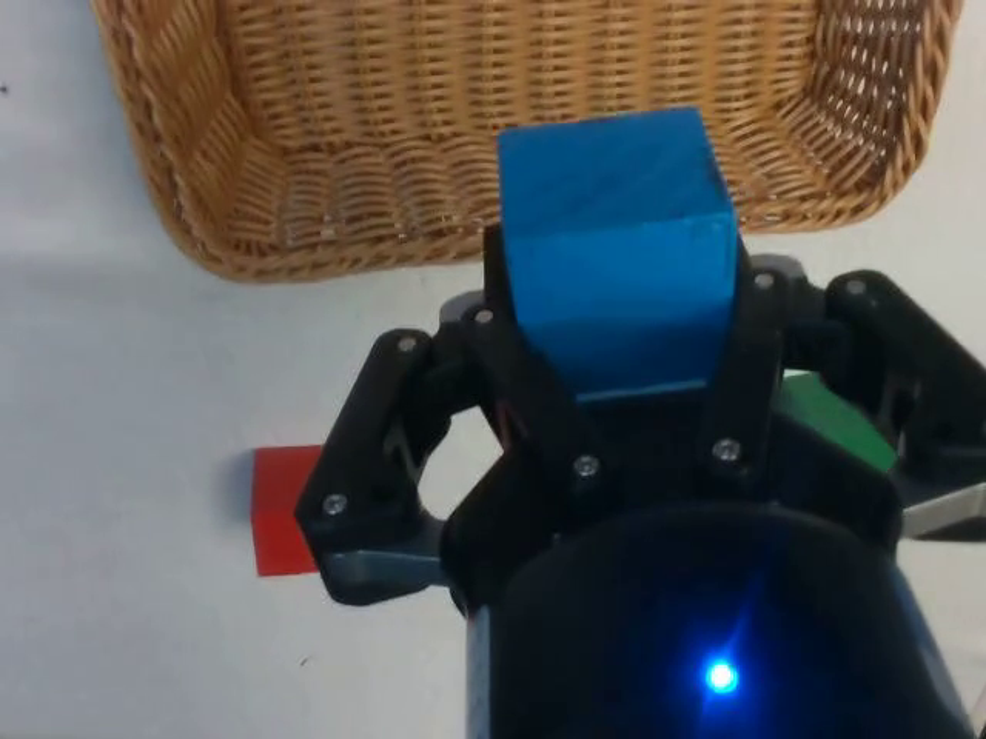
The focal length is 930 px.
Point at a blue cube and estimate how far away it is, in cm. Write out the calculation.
Location: (621, 245)
Opposite edges: (509, 270), (736, 240)
Size in the image = sqrt((736 - 509)^2 + (270 - 240)^2) = 229 px
Actual size: about 4.0 cm
Depth = focal length * actual size / size in the image = 930 * 4.0 / 229 = 16.2 cm
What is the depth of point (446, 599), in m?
0.614
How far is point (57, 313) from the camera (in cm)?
43.9
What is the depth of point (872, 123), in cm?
37.9
